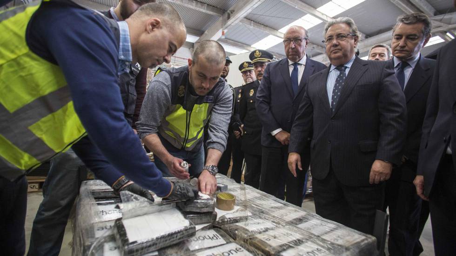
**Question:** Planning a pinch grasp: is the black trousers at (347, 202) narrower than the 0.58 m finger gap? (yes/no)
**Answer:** Yes.

